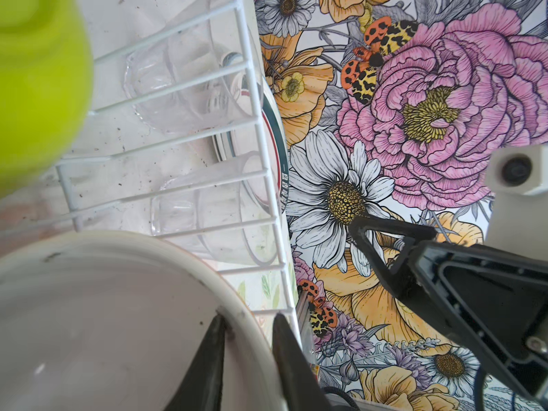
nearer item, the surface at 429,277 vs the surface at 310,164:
the surface at 429,277
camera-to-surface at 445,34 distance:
0.456 metres
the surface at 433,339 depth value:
0.569 metres
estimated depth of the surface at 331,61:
0.519 metres
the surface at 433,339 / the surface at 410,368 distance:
0.093 metres
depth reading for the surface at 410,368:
0.599 metres
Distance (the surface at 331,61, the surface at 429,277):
0.511 metres
